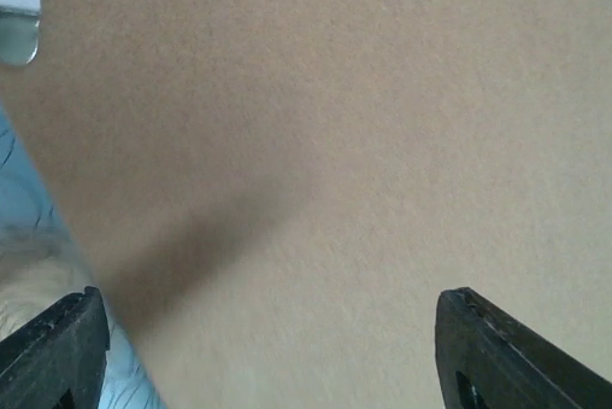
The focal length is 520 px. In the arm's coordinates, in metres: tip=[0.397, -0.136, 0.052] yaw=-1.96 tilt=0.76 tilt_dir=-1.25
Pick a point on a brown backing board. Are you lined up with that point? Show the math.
Brown backing board: at (337, 104)
Where the gripper would land if lowered vertically: (184, 280)
Offset right in the image: about 0.047 m
Offset up in the image: about 0.043 m
Image right, in the arm's axes = (cos(yaw), sin(yaw)) = (cos(-1.96), sin(-1.96)) = (-0.379, -0.925)
Image up, in the arm's axes = (-sin(yaw), cos(yaw)) = (0.925, -0.379)
Move = offset right * image right + offset up * image up = 0.047 * (-0.379, -0.925) + 0.043 * (0.925, -0.379) = (0.022, -0.060) m
Target = tip + move = (0.397, -0.136) + (0.022, -0.060) = (0.419, -0.196) m
Length of the move = sqrt(0.022^2 + (-0.060)^2) = 0.064 m
Lined up (within 0.02 m)? 0.064 >= 0.02, so no
